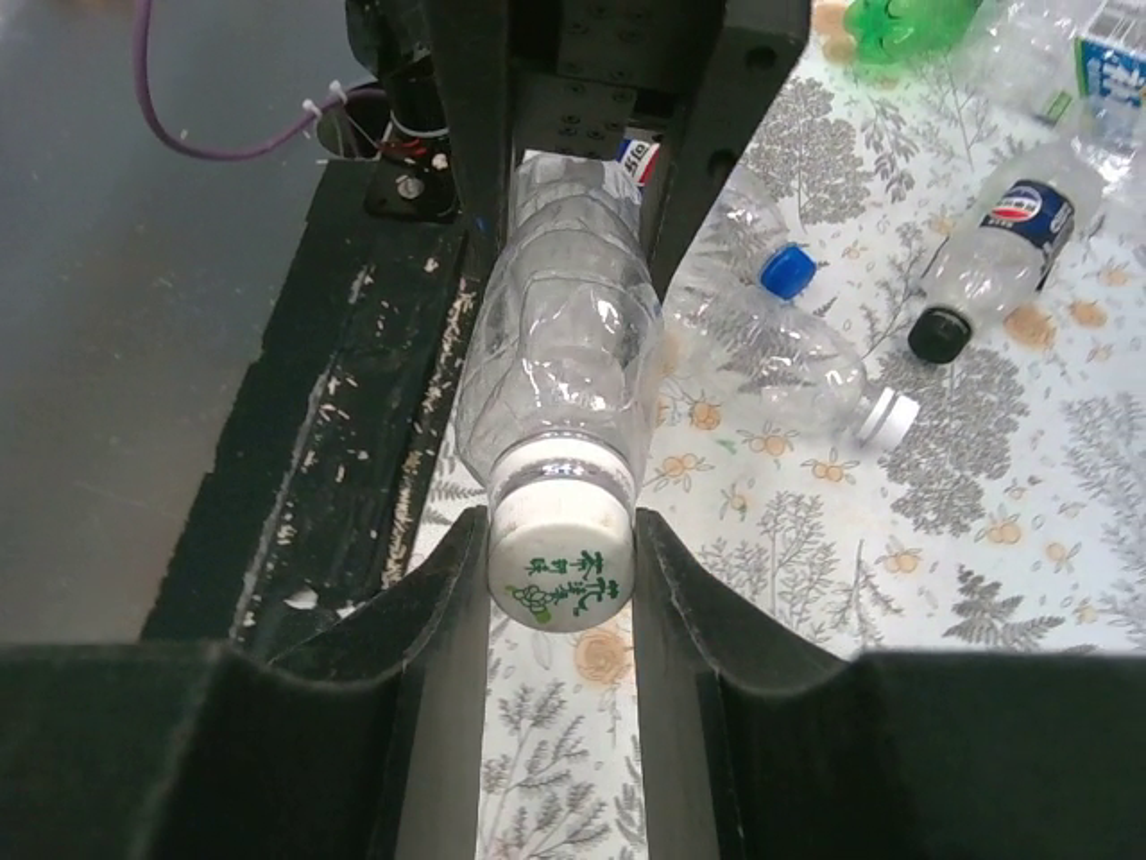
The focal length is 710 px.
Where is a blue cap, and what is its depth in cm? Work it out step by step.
Position in the image: (790, 269)
Edges: (769, 291), (806, 254)
Apparent span = sqrt((806 - 769)^2 + (291 - 254)^2) = 52 px
Actual span ≈ 2.9 cm
Distance from the camera = focal length * actual span / apparent span = 710 * 2.9 / 52 = 39.6 cm
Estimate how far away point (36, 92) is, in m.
0.615
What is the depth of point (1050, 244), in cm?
39.6
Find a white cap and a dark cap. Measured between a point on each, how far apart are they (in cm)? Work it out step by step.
White cap: pixel (892, 412), depth ≈ 36.5 cm
Dark cap: pixel (940, 332), depth ≈ 39.8 cm
Gap across the image ≈ 6.4 cm
Depth gap = 39.8 - 36.5 = 3.3 cm
Straight-line distance = sqrt(gap across the image^2 + depth gap^2) = sqrt(6.4^2 + 3.3^2) = 7.2 cm
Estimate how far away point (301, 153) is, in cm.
55.3
